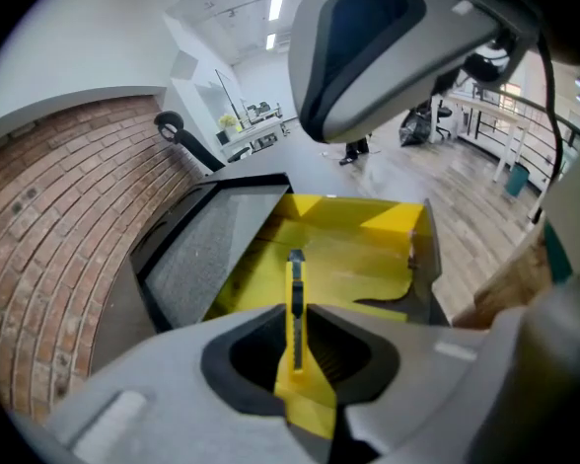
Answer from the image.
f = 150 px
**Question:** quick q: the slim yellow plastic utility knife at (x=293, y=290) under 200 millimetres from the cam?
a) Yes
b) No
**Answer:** a

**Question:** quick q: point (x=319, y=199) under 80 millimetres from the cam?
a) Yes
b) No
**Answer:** b

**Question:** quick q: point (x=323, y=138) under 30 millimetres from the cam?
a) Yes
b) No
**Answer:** b

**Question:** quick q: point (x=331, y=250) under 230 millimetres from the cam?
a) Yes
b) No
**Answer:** a

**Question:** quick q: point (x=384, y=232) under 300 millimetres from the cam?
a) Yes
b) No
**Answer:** a

